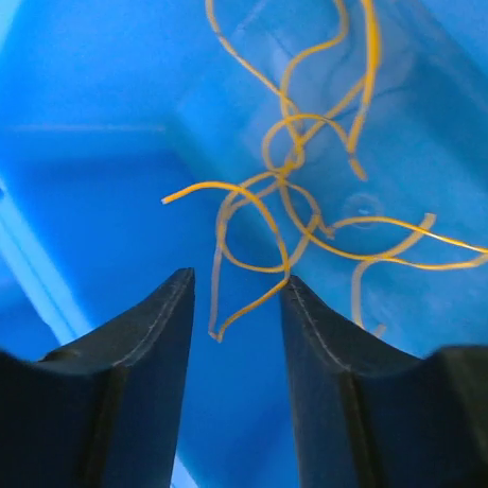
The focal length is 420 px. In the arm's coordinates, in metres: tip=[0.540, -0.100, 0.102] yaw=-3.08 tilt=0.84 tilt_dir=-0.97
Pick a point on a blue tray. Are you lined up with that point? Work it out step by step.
Blue tray: pixel (101, 100)
Where the gripper would land, going straight down: (310, 246)
Offset right in the image ~ -0.079 m
Offset up in the image ~ 0.070 m
Image right, in the arm's axes = (cos(yaw), sin(yaw)) = (cos(-3.08), sin(-3.08)) = (-0.998, -0.062)
Image up, in the arm's axes = (-sin(yaw), cos(yaw)) = (0.062, -0.998)
Move = offset right * image right + offset up * image up = -0.079 * (-0.998, -0.062) + 0.070 * (0.062, -0.998) = (0.083, -0.065) m
New position = tip + move = (0.540, -0.100) + (0.083, -0.065) = (0.623, -0.165) m
Length of the move = sqrt(0.083**2 + (-0.065)**2) = 0.105 m
Lined up (within 0.02 m)? 0.105 >= 0.02, so no
